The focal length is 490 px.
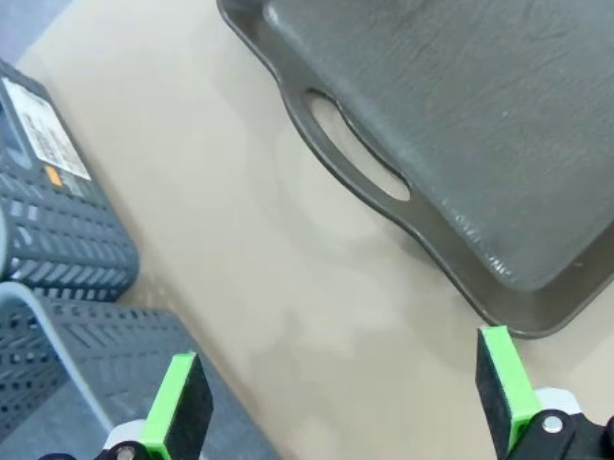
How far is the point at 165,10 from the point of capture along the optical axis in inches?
13.02

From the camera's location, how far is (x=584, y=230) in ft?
0.798

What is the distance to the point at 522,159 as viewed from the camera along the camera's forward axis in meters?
0.256

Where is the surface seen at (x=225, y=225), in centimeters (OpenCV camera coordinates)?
(-5.0, -0.3, 30.0)

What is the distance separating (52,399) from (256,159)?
229 mm

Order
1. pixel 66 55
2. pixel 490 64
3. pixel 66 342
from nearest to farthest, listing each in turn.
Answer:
pixel 66 342
pixel 490 64
pixel 66 55

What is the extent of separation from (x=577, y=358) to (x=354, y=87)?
0.203 meters

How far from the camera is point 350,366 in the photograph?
27.3 centimetres

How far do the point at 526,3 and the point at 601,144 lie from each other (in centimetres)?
9.8

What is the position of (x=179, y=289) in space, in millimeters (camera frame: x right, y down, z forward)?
(-80, 38, 304)

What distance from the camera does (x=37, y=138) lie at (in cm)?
27.9

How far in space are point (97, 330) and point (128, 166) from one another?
0.146 m

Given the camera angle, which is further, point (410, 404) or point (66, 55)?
point (66, 55)

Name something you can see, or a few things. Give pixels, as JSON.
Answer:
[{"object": "grey mesh baskets", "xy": [60, 249]}]

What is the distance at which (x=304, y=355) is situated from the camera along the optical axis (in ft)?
0.918

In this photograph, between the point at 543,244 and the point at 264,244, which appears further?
the point at 264,244

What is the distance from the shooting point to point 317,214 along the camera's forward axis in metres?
0.286

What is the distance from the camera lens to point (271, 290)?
0.947 feet
